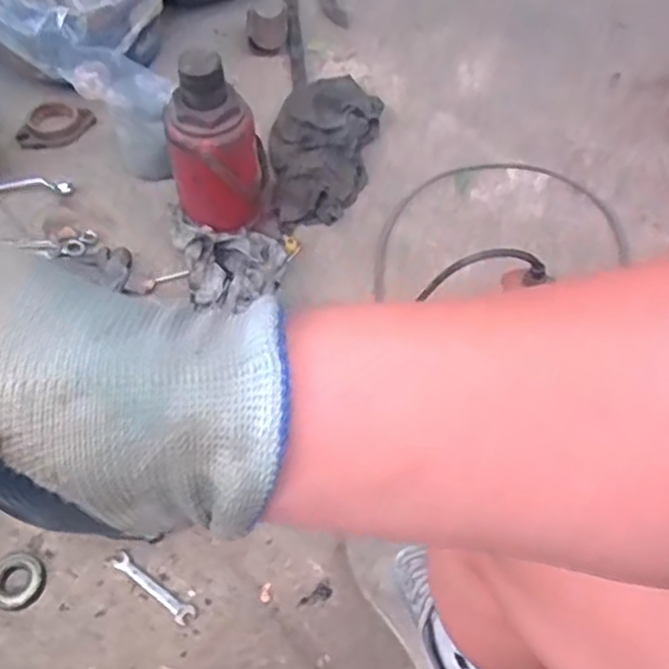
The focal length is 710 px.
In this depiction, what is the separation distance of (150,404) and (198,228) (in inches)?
35.58

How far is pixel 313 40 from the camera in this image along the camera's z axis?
143.4 centimetres

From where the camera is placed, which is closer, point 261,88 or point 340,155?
point 340,155

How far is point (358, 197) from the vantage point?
117.2 centimetres

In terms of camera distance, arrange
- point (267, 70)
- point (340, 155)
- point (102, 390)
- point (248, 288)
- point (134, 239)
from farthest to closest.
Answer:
point (267, 70)
point (340, 155)
point (134, 239)
point (248, 288)
point (102, 390)

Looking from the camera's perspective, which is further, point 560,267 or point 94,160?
point 94,160

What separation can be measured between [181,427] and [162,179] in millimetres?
1024

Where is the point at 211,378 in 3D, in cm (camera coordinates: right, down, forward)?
(-3.1, 1.1, 17.9)

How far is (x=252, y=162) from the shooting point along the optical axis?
98.4cm

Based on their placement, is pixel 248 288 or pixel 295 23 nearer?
pixel 248 288

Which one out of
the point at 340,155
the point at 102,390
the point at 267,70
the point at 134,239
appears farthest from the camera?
the point at 267,70

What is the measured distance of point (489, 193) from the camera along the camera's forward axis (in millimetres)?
1177

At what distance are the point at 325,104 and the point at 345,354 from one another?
1126 millimetres

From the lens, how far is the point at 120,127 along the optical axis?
1108 millimetres

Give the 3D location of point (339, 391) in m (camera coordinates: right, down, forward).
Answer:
(0.001, 0.015, 0.185)

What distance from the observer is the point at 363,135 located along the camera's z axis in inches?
47.97

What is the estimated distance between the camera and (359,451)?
0.624 ft

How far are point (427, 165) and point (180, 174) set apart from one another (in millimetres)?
451

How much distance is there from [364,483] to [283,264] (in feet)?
2.734

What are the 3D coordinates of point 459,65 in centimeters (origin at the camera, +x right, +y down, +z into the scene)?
(24.7, -53.3, 141.0)

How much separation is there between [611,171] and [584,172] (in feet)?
0.139

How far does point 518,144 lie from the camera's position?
126.5 cm

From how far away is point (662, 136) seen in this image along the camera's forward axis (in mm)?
1248
